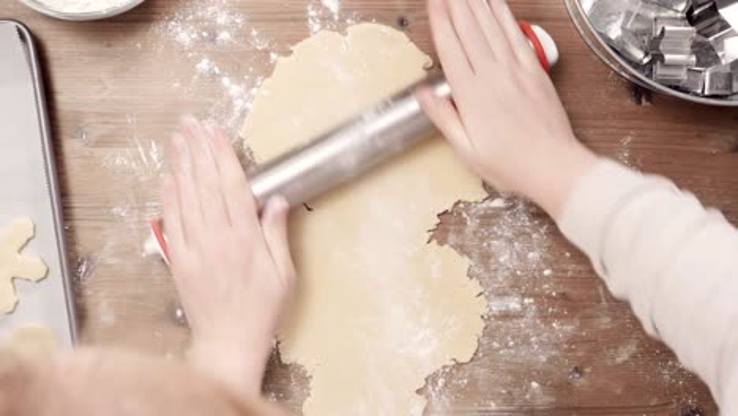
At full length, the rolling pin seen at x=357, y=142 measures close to 390 mm.
